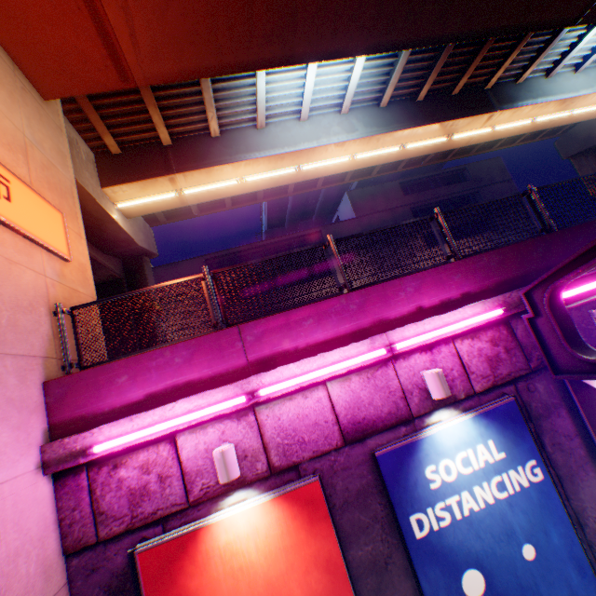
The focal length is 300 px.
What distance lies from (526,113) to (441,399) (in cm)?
1611

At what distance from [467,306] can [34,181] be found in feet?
27.5

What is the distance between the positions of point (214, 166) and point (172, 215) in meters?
6.21

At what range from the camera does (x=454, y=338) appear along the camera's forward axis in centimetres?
528

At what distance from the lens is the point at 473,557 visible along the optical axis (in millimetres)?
4363

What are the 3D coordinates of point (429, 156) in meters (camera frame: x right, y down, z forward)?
(7.90, -8.46, 17.88)

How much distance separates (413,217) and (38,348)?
3231cm

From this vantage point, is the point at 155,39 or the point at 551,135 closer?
the point at 155,39

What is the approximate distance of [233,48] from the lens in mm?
7285

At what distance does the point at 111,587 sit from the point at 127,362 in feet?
9.50

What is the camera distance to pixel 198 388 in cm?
465

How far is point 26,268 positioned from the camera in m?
4.77

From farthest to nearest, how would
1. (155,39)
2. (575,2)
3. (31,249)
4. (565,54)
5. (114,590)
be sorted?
(565,54)
(575,2)
(155,39)
(31,249)
(114,590)

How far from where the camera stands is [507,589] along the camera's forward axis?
431cm

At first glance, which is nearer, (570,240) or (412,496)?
(412,496)

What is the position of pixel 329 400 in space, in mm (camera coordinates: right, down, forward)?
(500, 1650, 4777)

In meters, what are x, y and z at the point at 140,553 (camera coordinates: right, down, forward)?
(-2.08, 3.37, 3.93)

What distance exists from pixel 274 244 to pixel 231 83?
740 inches

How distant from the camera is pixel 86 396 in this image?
4445 millimetres

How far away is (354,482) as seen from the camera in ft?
14.9

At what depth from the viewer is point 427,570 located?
167 inches

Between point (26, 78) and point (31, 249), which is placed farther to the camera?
point (26, 78)

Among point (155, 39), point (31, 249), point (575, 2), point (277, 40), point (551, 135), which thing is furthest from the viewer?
point (551, 135)
